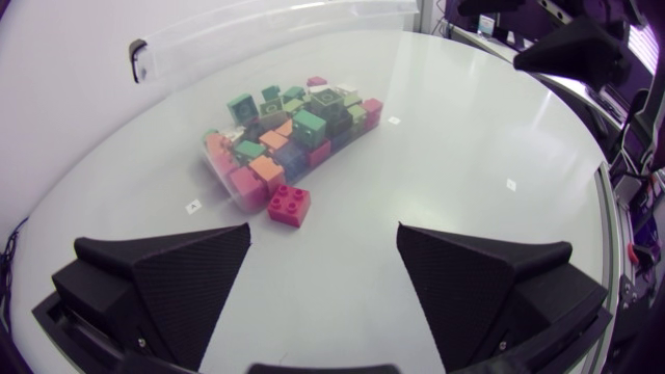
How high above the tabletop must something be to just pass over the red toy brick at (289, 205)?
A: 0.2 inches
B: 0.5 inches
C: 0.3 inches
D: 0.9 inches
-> D
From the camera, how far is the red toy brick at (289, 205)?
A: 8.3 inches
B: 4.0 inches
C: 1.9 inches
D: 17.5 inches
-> A
